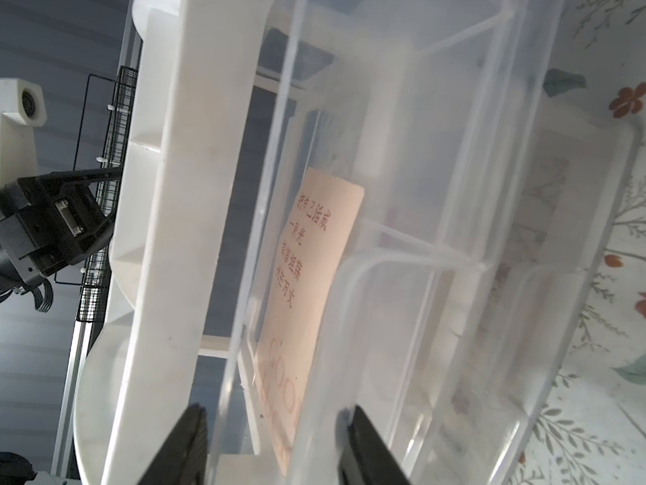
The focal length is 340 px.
[request] Which of pixel column 201, row 299 or pixel column 516, row 352 is the shorter distance from the camera? Use a full sentence.
[reply] Depth-wise, of pixel column 201, row 299 and pixel column 516, row 352, the nearer is pixel column 201, row 299.
[request] Distance between pixel column 201, row 299 and pixel column 491, row 422 please
No need to be exact. Use a full sentence.
[reply] distance from pixel column 201, row 299 to pixel column 491, row 422 is roughly 8 in
[request] Quick one: depth of pixel column 623, row 305? No need to be exact. Use a full sentence.
[reply] The distance from the camera to pixel column 623, row 305 is 7 in.
[request] Depth to pixel column 340, row 427, please. No need to be exact. Use a full sentence.
[reply] The camera's distance to pixel column 340, row 427 comes out to 3 in.
